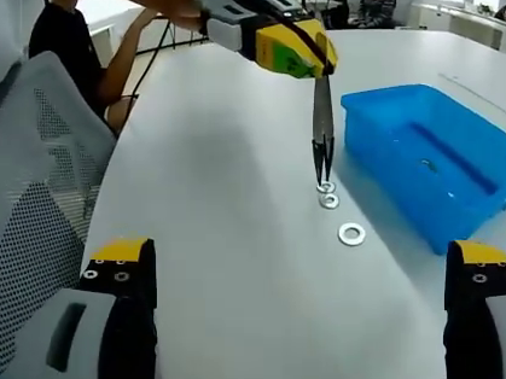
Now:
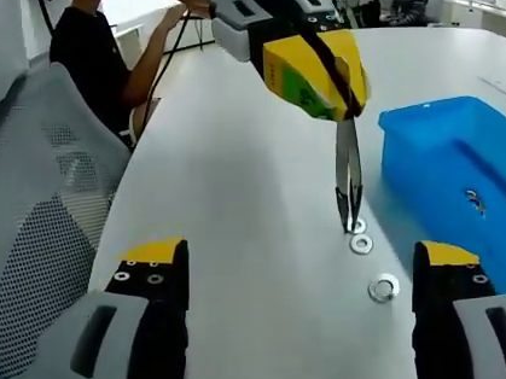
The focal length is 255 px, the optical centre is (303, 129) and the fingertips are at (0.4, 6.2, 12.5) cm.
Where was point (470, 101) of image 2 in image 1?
[423, 89]
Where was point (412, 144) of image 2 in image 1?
[372, 121]
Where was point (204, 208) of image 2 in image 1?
[188, 185]
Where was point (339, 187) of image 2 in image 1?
[315, 139]
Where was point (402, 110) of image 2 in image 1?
[362, 93]
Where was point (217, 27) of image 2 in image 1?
[213, 24]
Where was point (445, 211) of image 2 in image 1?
[404, 175]
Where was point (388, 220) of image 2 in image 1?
[352, 183]
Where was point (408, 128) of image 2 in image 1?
[368, 108]
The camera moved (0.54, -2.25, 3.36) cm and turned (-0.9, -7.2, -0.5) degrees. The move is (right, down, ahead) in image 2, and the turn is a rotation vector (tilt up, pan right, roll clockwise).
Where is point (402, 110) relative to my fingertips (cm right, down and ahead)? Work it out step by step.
In image 1: (362, 93)
Lens distortion: small
With the camera's turn undone = (362, 93) rotated by (0.9, 7.2, 0.5) degrees = (397, 88)
Shift in y = 88 - 110 = -22 px
Pixels from centre = 88 - 129 = -41 px
Depth = (focal length * move down - pixels from centre * move ahead) / shift = (255 * (-2.25) - (-41) * 3.36) / (-22) = (-573.75 - (-137.76)) / (-22) = -435.99 / (-22) = 19.8 cm
Right of the camera ≈ 8.1 cm
Down from the camera ≈ -1.5 cm
From the fingertips = (right, down, depth) - fingertips = (8.1, -1.5, 19.8) - (0.4, 6.2, 12.5) = (7.7, -7.7, 7.3) cm
Between the fingers? no
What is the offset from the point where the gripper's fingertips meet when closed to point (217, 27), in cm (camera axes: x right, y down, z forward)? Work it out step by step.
In image 1: (213, 24)
Lens distortion: too large to triangulate
Depth by eye ≈ 13.6 cm
Right of the camera ≈ -5.0 cm
Down from the camera ≈ -6.0 cm
From the fingertips = (right, down, depth) - fingertips = (-5.0, -6.0, 13.6) - (0.4, 6.2, 12.5) = (-5.4, -12.2, 1.1) cm
Between the fingers? no
